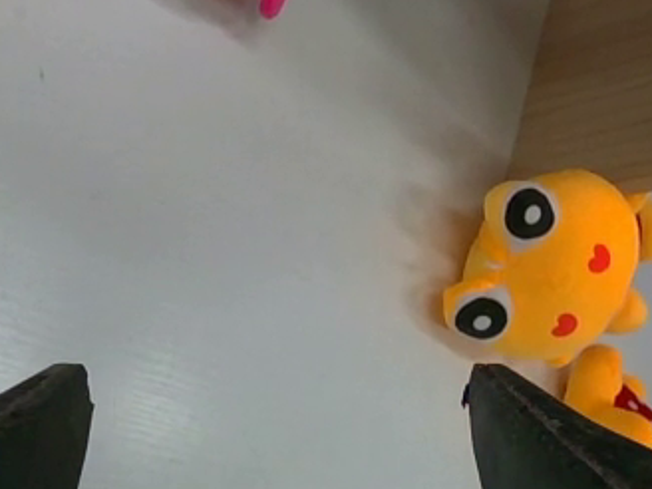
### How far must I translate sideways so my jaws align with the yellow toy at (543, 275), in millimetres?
Just about 132 millimetres to the right.

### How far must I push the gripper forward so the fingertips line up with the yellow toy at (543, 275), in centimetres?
Roughly 19.0 centimetres ahead of the tips.

